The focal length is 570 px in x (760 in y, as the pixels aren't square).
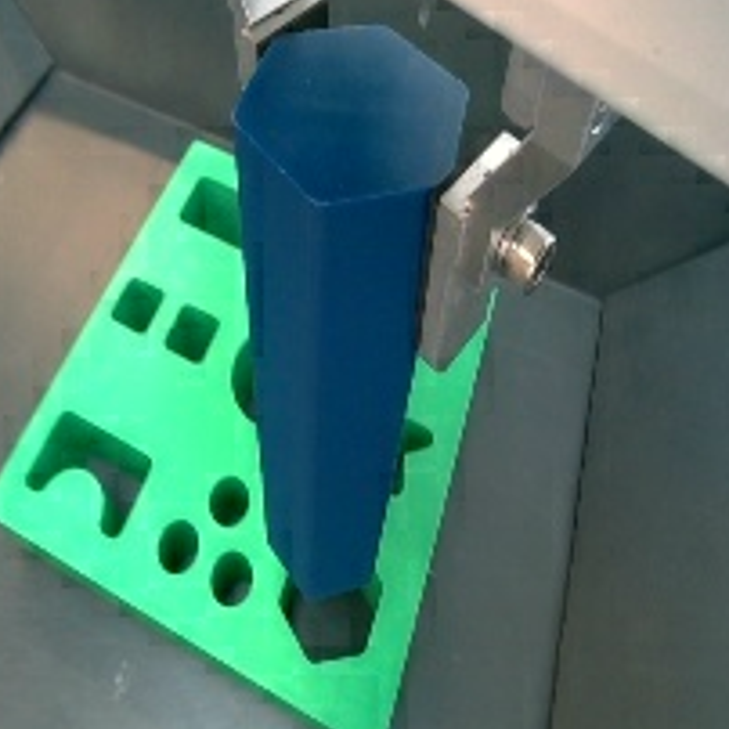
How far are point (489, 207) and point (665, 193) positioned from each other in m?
0.325

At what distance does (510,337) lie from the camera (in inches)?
16.61

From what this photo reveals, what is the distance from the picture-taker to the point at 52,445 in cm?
31.5

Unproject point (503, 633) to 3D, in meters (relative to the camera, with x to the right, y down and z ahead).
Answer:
(0.083, 0.121, 0.341)

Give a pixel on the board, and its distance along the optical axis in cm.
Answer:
(106,438), 32.2 cm

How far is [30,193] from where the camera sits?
435 millimetres

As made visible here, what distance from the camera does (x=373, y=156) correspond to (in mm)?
121

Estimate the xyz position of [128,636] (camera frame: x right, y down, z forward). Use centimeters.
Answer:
(-13.7, 11.9, 32.0)

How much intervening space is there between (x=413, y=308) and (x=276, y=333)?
37 millimetres

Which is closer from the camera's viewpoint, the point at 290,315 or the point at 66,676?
the point at 290,315

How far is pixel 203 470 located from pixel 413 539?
0.389ft

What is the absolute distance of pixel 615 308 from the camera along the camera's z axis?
42.6 cm

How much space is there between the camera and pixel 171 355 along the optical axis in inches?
13.21

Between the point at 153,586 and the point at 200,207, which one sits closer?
the point at 153,586

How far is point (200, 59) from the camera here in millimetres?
442

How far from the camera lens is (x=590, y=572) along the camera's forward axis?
1.128 ft

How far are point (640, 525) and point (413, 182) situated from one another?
0.930 feet

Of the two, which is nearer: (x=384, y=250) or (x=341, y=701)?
(x=384, y=250)
